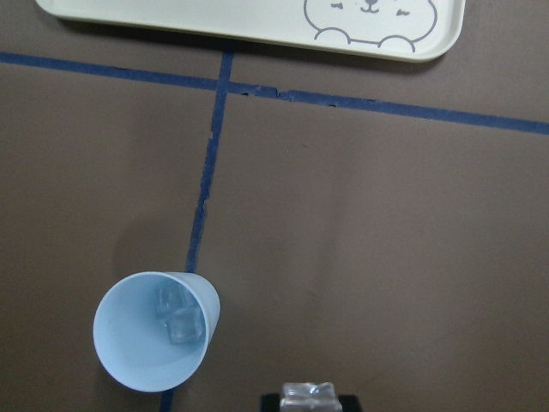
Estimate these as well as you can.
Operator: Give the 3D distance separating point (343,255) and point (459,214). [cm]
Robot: 9.6 cm
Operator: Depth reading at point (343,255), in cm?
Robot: 31.5 cm
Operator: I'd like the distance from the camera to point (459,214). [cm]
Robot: 31.1 cm
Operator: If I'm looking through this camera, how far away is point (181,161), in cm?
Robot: 32.9 cm
